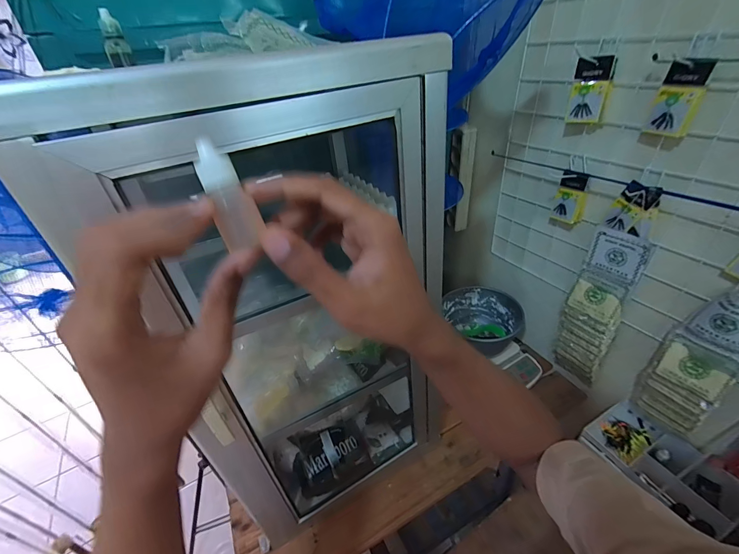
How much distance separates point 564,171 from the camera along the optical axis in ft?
2.04

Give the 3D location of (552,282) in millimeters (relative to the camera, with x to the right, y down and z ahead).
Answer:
(423, 12, 753)

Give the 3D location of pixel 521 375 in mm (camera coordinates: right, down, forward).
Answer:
(354, 229, 762)

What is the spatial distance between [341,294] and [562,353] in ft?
2.53

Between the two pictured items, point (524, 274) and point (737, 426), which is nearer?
point (737, 426)

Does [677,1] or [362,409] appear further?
[362,409]

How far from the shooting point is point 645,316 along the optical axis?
0.61 m

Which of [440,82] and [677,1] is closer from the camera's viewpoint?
[440,82]

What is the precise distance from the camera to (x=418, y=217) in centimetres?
37.8

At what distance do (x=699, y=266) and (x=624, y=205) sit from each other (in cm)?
14.1

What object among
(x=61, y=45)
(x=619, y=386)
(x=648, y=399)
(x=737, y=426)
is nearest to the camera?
(x=61, y=45)

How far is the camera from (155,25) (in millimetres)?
457

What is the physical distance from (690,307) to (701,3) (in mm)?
432

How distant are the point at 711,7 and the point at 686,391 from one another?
557mm

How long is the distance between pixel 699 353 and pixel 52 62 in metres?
1.04

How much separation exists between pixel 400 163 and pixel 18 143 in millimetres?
284

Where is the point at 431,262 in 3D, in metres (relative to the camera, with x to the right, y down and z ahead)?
(0.079, -0.019, 0.417)

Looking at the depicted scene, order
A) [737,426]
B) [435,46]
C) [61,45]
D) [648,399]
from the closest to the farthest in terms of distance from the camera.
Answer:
1. [435,46]
2. [61,45]
3. [737,426]
4. [648,399]

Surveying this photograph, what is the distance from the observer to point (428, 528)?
956 millimetres

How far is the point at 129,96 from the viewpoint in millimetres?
218

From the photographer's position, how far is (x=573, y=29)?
54.4 centimetres

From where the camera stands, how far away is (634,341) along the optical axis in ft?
2.11

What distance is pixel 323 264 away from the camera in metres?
0.18
